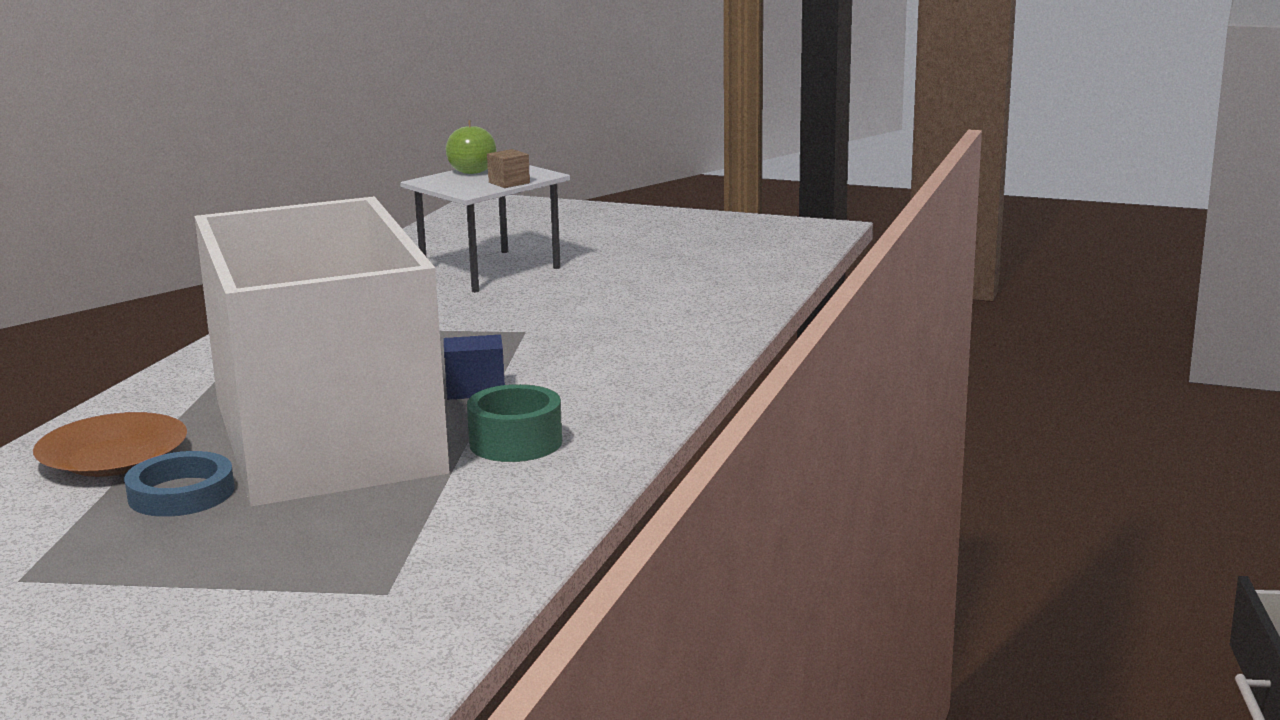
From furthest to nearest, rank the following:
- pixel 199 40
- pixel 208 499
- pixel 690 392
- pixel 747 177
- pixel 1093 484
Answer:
pixel 199 40 > pixel 747 177 > pixel 1093 484 > pixel 690 392 > pixel 208 499

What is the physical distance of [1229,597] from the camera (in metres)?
3.064

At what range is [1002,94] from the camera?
4542mm

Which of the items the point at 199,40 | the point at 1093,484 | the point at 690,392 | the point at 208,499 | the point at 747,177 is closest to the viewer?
the point at 208,499

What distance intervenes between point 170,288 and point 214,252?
358.2cm

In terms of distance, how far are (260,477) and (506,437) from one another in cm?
25.1

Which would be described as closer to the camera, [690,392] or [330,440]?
[330,440]

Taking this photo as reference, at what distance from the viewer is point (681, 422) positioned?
68.29 inches

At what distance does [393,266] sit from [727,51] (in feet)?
7.972

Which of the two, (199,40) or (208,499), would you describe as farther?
(199,40)

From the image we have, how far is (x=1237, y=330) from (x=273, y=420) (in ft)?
10.227

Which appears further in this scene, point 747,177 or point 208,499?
point 747,177

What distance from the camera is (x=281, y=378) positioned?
1.525m

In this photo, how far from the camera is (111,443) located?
170.1 centimetres

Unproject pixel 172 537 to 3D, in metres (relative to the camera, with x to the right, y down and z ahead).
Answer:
(-0.442, 0.168, 1.497)

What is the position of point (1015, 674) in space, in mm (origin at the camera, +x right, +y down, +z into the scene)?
(669, 561, 2822)

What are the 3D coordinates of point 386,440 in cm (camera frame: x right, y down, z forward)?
(-25.4, 8.1, 158.4)

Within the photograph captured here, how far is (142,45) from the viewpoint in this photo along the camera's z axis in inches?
187.68

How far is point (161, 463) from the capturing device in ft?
5.272

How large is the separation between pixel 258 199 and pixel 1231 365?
3.008 meters

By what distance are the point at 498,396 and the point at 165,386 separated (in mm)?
439

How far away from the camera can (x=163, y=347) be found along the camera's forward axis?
178.57 inches

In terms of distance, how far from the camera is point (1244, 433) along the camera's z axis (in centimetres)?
380.1
